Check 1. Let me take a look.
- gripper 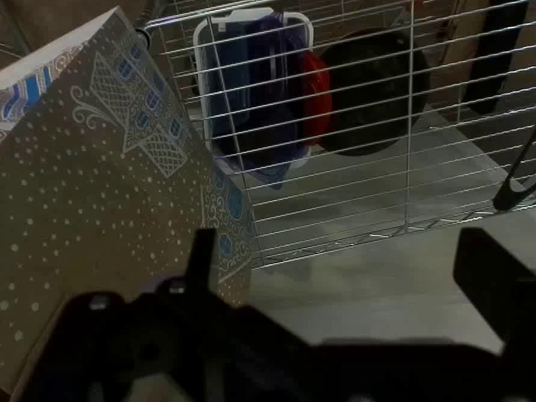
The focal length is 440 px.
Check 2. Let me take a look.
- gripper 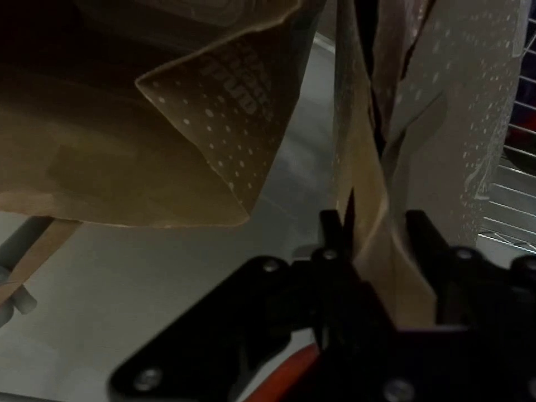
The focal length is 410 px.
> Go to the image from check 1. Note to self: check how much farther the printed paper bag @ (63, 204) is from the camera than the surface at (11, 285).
4.7cm
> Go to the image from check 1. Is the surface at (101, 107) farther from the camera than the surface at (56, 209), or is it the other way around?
the surface at (101, 107)
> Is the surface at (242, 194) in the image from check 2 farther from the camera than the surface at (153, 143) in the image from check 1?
nope
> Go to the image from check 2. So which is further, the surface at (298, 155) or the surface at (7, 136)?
the surface at (298, 155)
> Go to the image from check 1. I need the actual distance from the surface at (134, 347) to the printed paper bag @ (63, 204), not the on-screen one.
22.1cm
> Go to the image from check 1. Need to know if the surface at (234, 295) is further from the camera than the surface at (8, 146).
yep
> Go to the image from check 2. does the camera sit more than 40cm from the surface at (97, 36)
yep
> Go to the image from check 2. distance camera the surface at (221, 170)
21.9cm
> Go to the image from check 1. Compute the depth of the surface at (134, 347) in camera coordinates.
11.2cm
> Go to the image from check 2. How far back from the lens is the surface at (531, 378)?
6.8cm
